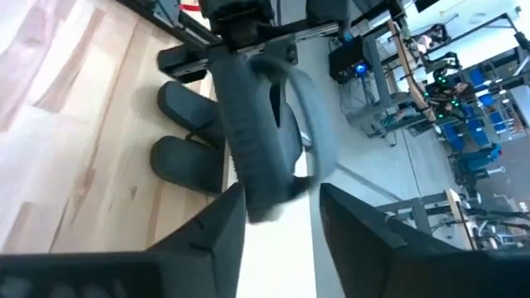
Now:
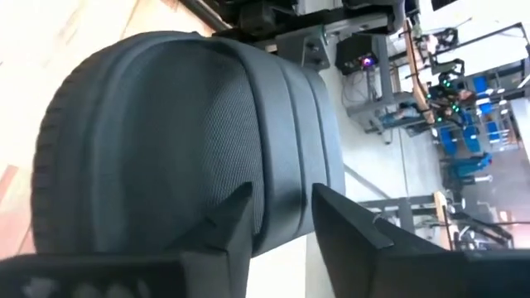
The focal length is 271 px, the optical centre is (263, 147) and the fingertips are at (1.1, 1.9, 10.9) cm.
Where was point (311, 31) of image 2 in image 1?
[286, 39]
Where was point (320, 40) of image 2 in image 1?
[295, 45]
